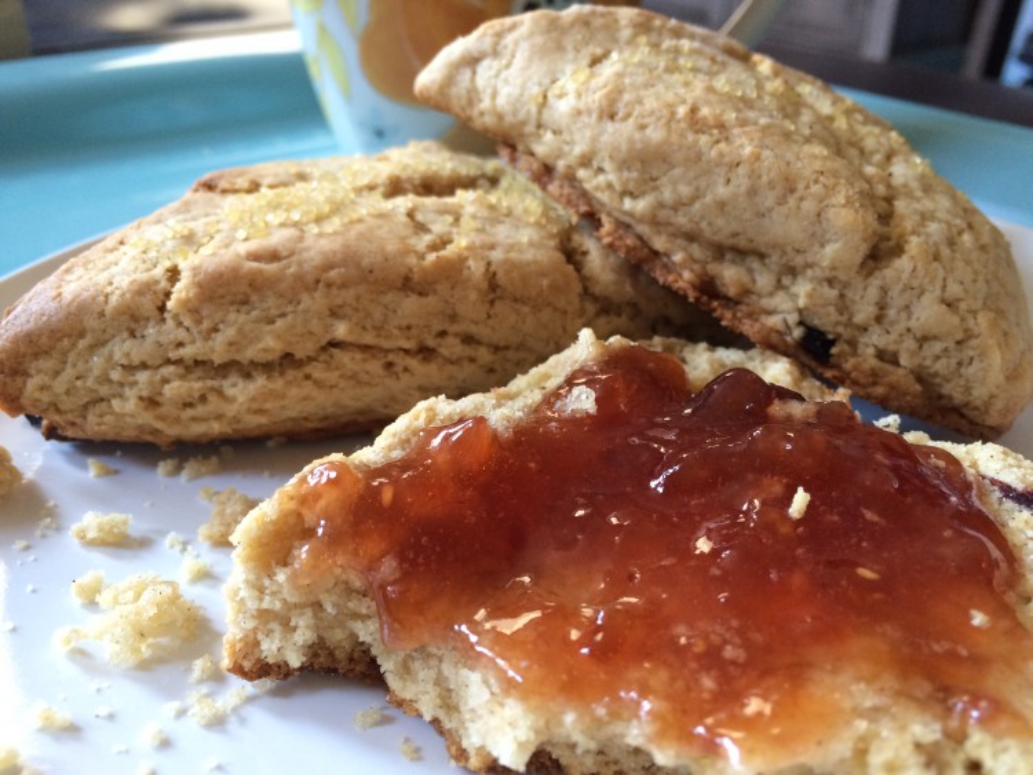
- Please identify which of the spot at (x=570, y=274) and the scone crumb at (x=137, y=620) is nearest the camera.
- The scone crumb at (x=137, y=620).
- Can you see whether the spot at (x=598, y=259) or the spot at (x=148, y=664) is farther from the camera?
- The spot at (x=598, y=259).
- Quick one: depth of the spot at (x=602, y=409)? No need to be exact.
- 6 in.
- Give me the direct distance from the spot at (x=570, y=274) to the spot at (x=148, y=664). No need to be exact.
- 3 in.
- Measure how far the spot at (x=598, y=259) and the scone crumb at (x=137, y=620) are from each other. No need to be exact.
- 3 in.
